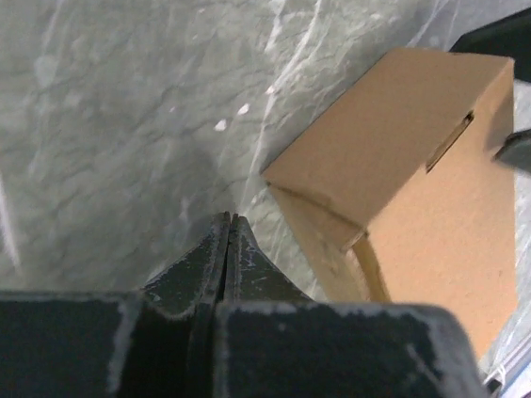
**Question:** Looking at this photo, what's the depth of the cardboard @ (393, 190) in inches?
**Answer:** 5.0 in

**Question:** Which way is the cardboard @ (393, 190) from the gripper, left or right?
**Answer:** right

